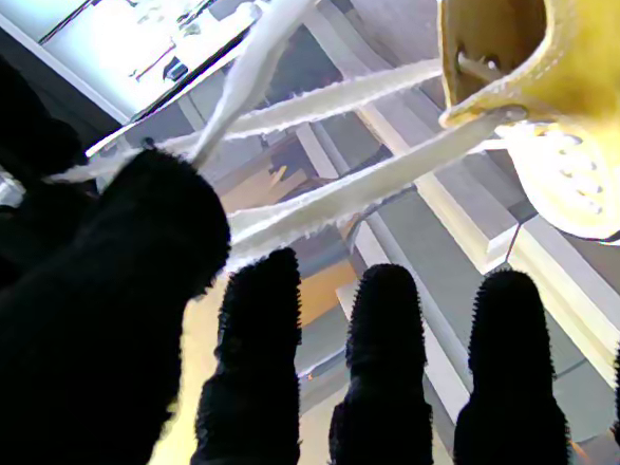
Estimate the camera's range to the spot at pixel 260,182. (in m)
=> 0.883 m.
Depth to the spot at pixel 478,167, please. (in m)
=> 0.645 m.
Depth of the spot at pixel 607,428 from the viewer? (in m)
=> 0.434 m.
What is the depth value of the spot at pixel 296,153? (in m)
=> 0.877 m.
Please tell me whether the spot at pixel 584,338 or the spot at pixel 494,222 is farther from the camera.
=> The spot at pixel 494,222.
